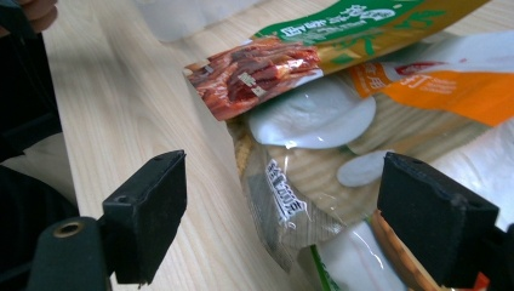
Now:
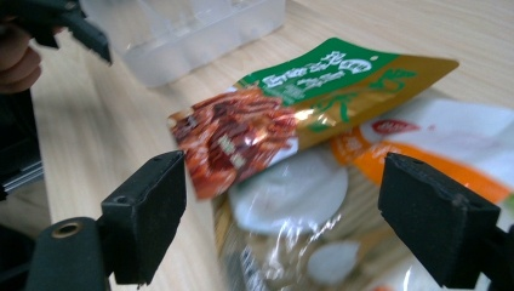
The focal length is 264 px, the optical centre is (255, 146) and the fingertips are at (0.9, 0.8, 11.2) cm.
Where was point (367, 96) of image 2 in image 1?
[393, 34]
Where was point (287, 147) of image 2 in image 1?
[312, 74]
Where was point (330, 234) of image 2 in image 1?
[359, 148]
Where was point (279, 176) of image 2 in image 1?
[303, 104]
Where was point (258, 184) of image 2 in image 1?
[282, 109]
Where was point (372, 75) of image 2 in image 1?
[397, 19]
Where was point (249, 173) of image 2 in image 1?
[273, 95]
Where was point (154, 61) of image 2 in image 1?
[171, 15]
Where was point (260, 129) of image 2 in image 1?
[281, 64]
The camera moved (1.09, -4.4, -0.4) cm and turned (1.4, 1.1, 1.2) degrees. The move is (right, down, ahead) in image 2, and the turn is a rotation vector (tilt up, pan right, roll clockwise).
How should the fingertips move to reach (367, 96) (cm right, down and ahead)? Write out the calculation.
Same point in image 1: (393, 34)
Lens distortion: small
Corrected for the turn = (393, 34) rotated by (-1.4, -1.1, -1.2) degrees = (383, 40)
Shift in y = 40 - 96 = -56 px
Pixels from centre = 40 - 146 = -106 px
Depth = (focal length · move down - pixels from centre · move ahead) / shift = (264 · (-4.4) - (-106) · (-0.4)) / (-56) = (-1161.6 - 42.4) / (-56) = -1204 / (-56) = 21.5 cm
Right of the camera = (x - centre x) · depth / focal length = (367 - 255) · 21.5 / 264 = 9.1 cm
Down from the camera = (y - centre y) · depth / focal length = (96 - 146) · 21.5 / 264 = -4.1 cm
Offset = (right, down, depth) - fingertips = (9.1, -4.1, 21.5) - (0.9, 0.8, 11.2) = (8.2, -4.9, 10.3) cm
Would closing now pinch that exact spot? no
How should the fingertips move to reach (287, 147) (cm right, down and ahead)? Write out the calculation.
Same point in image 1: (312, 74)
Lens distortion: small
Corrected for the turn = (312, 74) rotated by (-1.4, -1.1, -1.2) degrees = (305, 80)
Shift in y = 80 - 147 = -67 px
Pixels from centre = 80 - 146 = -66 px
Depth = (focal length · move down - pixels from centre · move ahead) / shift = (264 · (-4.4) - (-66) · (-0.4)) / (-67) = (-1161.6 - 26.4) / (-67) = -1188 / (-67) = 17.7 cm
Right of the camera = (x - centre x) · depth / focal length = (287 - 255) · 17.7 / 264 = 2.1 cm
Down from the camera = (y - centre y) · depth / focal length = (147 - 146) · 17.7 / 264 = 0.1 cm
Offset = (right, down, depth) - fingertips = (2.1, 0.1, 17.7) - (0.9, 0.8, 11.2) = (1.2, -0.7, 6.5) cm
Would closing now pinch that exact spot? no
